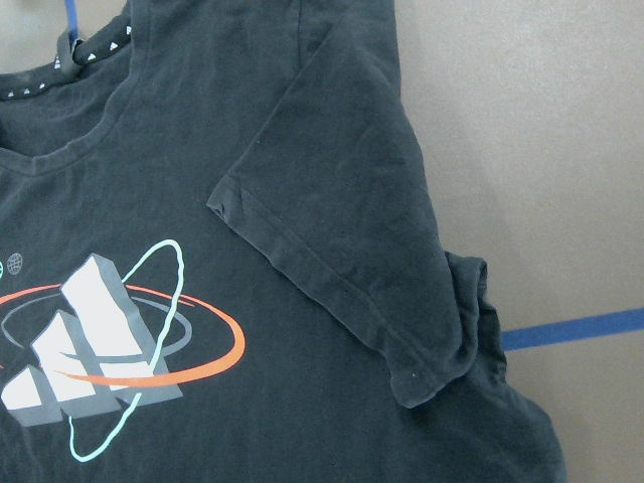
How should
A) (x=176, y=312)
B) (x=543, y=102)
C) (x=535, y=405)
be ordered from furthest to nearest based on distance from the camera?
(x=176, y=312) > (x=543, y=102) > (x=535, y=405)

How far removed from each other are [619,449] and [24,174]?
43.8 cm

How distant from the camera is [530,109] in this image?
9.85 inches

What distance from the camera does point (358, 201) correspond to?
25.6cm

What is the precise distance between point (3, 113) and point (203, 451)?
13.19 inches

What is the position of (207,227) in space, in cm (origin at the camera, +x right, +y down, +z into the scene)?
(-7.7, -0.8, 30.9)

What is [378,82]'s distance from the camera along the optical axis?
0.856ft

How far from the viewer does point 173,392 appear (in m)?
0.300

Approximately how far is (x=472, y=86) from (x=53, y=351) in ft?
1.113

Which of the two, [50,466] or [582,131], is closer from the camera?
[582,131]

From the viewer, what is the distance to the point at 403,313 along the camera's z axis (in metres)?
0.234

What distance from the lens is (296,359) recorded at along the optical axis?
273mm

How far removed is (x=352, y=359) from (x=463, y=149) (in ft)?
0.435

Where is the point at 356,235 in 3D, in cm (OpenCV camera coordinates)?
(1.8, -0.2, 25.4)

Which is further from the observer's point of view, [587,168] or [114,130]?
[114,130]

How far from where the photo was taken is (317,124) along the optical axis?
0.281m

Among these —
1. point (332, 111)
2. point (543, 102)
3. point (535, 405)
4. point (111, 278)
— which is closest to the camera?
point (535, 405)

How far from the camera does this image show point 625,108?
0.234 m

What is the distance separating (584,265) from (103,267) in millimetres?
307

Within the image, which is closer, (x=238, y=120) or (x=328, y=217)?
(x=328, y=217)

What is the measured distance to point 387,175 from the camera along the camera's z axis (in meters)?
0.247

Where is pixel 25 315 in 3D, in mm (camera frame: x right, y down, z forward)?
(-229, 58, 357)

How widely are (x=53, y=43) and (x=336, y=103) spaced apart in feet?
0.916
